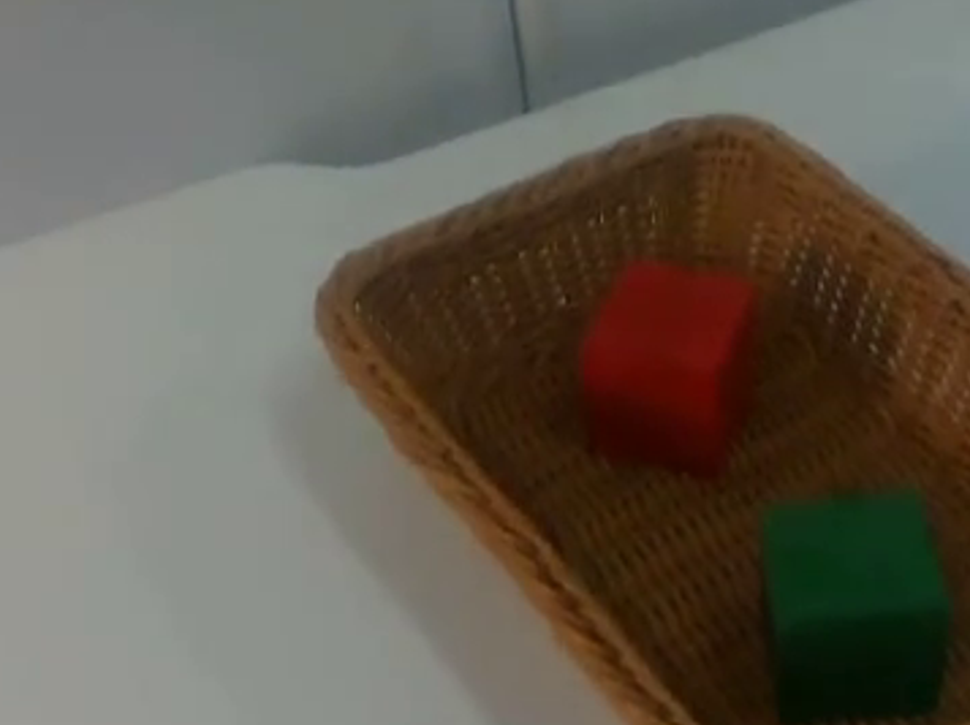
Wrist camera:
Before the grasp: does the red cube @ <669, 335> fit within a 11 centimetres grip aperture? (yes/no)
Yes
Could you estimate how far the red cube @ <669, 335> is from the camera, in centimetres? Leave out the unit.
55.0
